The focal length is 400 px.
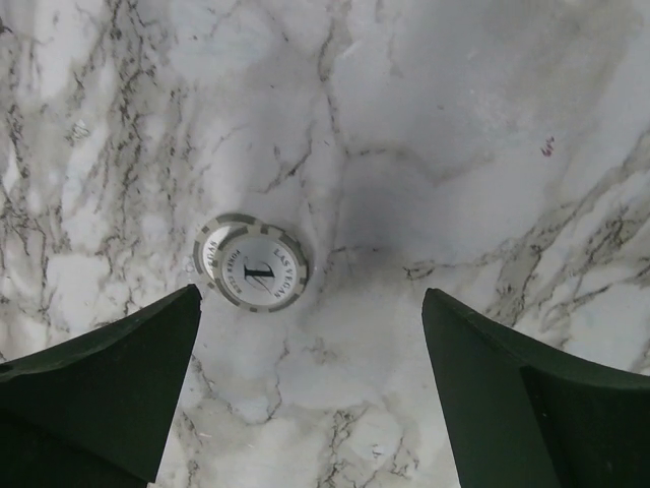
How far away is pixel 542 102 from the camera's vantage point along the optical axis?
14.4 centimetres

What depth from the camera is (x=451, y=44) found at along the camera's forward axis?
139 millimetres

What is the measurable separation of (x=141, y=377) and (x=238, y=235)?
3.09 inches

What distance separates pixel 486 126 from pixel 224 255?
0.390 feet

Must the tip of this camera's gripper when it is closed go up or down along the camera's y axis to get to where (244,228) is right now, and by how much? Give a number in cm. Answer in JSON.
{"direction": "up", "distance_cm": 2.7}

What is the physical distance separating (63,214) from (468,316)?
0.171 m

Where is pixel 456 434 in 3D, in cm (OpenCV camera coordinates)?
(3.6, 5.2, 11.2)

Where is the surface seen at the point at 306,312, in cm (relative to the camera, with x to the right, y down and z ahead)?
(-1.0, 2.9, 18.4)

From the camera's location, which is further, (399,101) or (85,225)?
(85,225)

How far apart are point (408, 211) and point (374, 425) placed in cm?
11.6

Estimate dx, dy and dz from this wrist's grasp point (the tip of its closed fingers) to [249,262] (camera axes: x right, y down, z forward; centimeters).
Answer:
(-2.8, -1.3, 2.6)

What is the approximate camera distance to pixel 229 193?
0.165 metres

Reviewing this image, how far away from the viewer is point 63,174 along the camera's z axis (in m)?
0.166

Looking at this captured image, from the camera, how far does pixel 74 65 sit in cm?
15.0

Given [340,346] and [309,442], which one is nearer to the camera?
[340,346]

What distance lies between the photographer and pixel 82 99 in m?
0.154

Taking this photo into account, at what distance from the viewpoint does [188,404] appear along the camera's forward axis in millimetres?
209

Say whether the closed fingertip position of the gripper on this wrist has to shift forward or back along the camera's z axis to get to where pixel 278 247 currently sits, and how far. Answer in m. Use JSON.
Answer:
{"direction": "forward", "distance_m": 0.021}

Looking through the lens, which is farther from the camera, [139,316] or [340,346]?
[340,346]

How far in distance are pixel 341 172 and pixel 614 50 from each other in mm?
104

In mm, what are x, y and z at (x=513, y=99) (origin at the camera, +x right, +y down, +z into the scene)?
(68, -55, 145)

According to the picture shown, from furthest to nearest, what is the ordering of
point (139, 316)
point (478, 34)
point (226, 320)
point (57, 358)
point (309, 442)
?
point (309, 442), point (226, 320), point (478, 34), point (139, 316), point (57, 358)

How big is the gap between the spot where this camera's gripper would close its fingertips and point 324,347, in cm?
5.0

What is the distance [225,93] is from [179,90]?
0.060 feet

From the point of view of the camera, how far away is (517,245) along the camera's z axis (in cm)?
16.5

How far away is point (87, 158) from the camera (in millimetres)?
163

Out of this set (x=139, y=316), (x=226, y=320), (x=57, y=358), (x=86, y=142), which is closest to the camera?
(x=57, y=358)
